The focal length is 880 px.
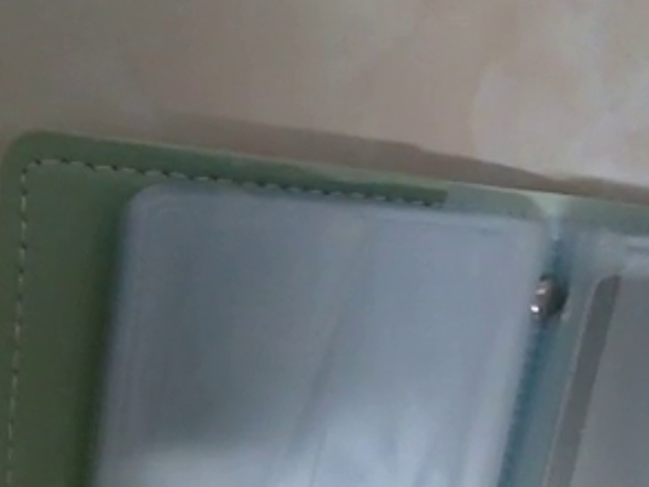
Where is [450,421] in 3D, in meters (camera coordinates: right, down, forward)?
(0.019, 0.026, 0.128)

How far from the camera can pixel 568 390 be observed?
137 mm

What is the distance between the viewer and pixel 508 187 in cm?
13.0

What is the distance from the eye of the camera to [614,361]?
0.461ft

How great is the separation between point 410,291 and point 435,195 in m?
0.014

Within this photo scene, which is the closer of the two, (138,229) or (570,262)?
(138,229)

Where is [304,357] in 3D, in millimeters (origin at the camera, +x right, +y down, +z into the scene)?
(-3, 15, 114)

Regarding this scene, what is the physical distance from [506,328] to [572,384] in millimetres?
18

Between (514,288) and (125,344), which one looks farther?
(514,288)

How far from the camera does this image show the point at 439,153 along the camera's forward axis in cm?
12.4

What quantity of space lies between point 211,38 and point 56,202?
0.089 ft

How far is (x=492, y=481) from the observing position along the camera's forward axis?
134 mm

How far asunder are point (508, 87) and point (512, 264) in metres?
0.025

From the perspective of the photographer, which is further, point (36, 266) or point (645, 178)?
point (645, 178)

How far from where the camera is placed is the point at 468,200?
12.3 cm

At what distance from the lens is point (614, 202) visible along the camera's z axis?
138 millimetres

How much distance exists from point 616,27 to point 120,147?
0.076 m

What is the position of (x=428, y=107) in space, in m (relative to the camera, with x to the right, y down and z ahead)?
(0.014, -0.018, 0.122)

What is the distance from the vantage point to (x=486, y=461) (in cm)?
13.2

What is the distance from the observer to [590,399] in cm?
14.0

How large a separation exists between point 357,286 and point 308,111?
0.024m
